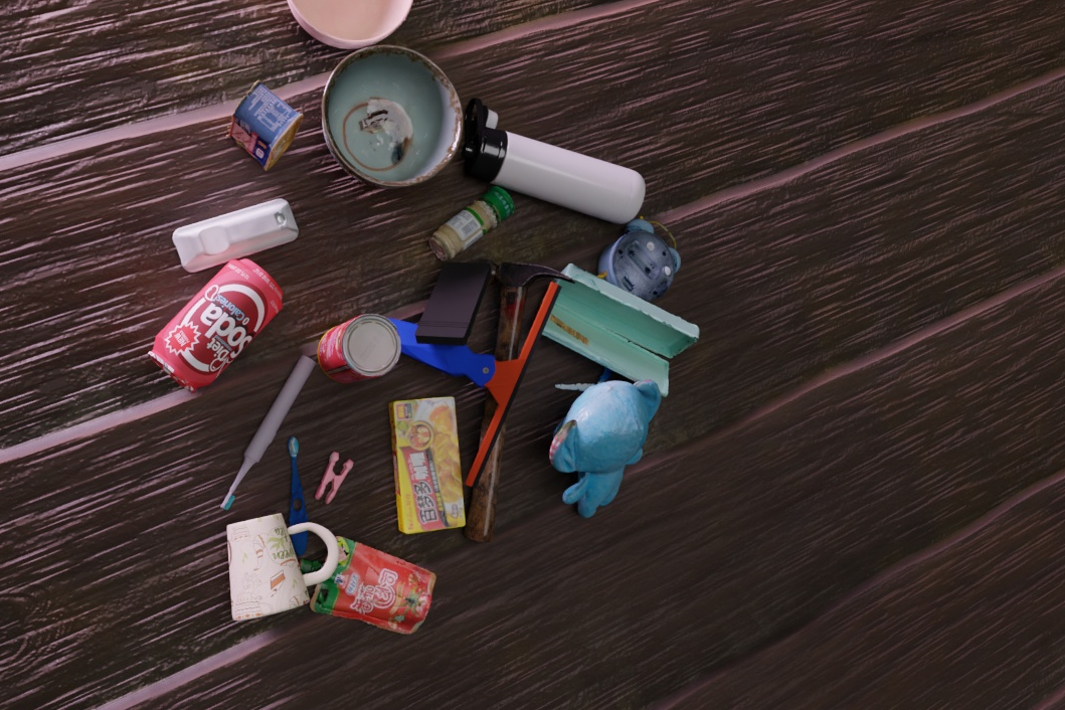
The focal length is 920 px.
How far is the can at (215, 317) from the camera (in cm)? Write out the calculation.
Opposite edges: (267, 271), (168, 375)
Physical size across the line of sight ≈ 15.2 cm
Size in the image = sqrt((267 - 168)^2 + (375 - 271)^2) = 144 px
Depth = focal length * physical size / size in the image = 920 * 15.2 / 144 = 97.1 cm
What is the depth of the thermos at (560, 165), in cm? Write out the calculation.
Opposite edges: (463, 131), (639, 211)
Physical size across the line of sight ≈ 23.7 cm
Size in the image = sqrt((639 - 463)^2 + (211 - 131)^2) = 193 px
Depth = focal length * physical size / size in the image = 920 * 23.7 / 193 = 113.0 cm
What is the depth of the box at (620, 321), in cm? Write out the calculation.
Opposite edges: (562, 270), (698, 339)
Physical size across the line of sight ≈ 18.4 cm
Size in the image = sqrt((698 - 562)^2 + (339 - 270)^2) = 153 px
Depth = focal length * physical size / size in the image = 920 * 18.4 / 153 = 110.6 cm
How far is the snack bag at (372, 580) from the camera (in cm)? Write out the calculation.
Opposite edges: (318, 584), (422, 623)
Physical size across the line of sight ≈ 12.4 cm
Size in the image = sqrt((422 - 318)^2 + (623 - 584)^2) = 111 px
Depth = focal length * physical size / size in the image = 920 * 12.4 / 111 = 102.8 cm
